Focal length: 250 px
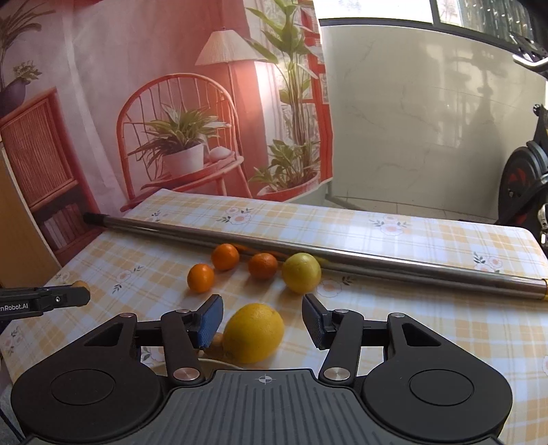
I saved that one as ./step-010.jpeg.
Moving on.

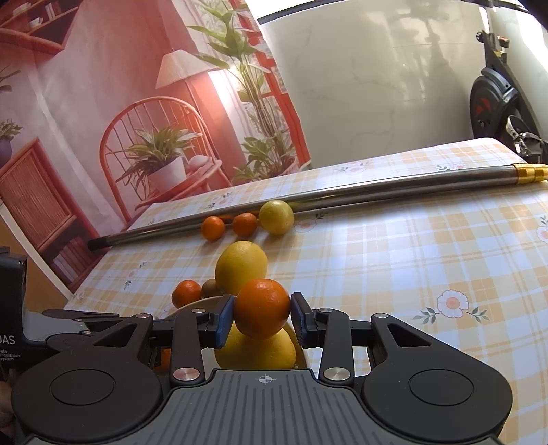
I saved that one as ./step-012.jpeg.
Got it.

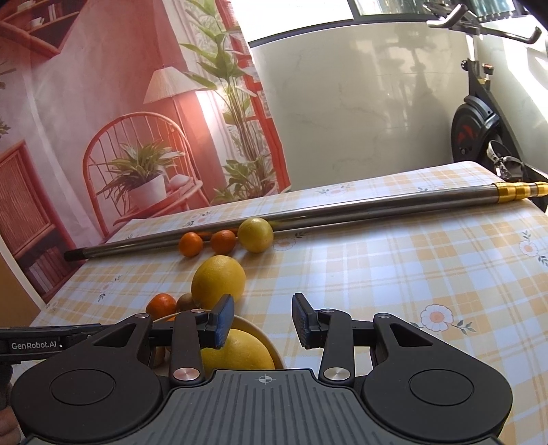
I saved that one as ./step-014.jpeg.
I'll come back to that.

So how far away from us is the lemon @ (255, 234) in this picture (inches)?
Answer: Measured from the camera, the lemon @ (255, 234) is 12.8 inches away.
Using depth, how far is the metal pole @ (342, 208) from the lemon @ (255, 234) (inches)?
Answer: Straight-line distance, the metal pole @ (342, 208) to the lemon @ (255, 234): 4.8 inches.
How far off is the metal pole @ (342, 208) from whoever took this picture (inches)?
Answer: Judging by eye, the metal pole @ (342, 208) is 13.0 inches from the camera.
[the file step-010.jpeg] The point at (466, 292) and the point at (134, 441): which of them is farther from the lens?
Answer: Comparing the point at (134, 441) and the point at (466, 292), the more distant object is the point at (466, 292).
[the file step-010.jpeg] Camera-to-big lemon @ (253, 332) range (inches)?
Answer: The big lemon @ (253, 332) has a depth from the camera of 8.5 inches.
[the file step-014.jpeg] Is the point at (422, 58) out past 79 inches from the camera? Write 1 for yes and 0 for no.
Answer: 0
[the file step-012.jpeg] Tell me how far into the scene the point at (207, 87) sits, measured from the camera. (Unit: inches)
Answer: Measured from the camera, the point at (207, 87) is 32.7 inches away.
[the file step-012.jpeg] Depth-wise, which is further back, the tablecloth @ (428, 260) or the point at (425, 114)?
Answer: Comparing the point at (425, 114) and the tablecloth @ (428, 260), the more distant object is the point at (425, 114).
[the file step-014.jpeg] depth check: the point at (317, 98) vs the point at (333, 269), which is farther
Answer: Between the point at (317, 98) and the point at (333, 269), the more distant from the lens is the point at (317, 98).
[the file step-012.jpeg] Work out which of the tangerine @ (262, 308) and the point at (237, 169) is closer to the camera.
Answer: Comparing the tangerine @ (262, 308) and the point at (237, 169), the smaller distance from the camera belongs to the tangerine @ (262, 308).
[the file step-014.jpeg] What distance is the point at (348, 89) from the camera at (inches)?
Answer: The point at (348, 89) lies at roughly 43.7 inches from the camera.
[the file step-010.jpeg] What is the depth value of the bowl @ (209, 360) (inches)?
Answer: The distance between the lens and the bowl @ (209, 360) is 8.4 inches.
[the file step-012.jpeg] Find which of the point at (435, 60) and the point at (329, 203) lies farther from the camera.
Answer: Of the point at (435, 60) and the point at (329, 203), the more distant from the viewpoint is the point at (435, 60).
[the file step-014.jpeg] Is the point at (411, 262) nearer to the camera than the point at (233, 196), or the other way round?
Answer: From the camera's viewpoint, the closer of the point at (233, 196) and the point at (411, 262) is the point at (411, 262).
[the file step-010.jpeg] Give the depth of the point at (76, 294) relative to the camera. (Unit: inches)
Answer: Along the camera's viewing axis, the point at (76, 294) is 7.6 inches out.
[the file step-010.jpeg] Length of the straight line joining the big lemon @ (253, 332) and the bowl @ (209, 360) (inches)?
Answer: In the real scene, the big lemon @ (253, 332) and the bowl @ (209, 360) are separated by 2.0 inches, point to point.
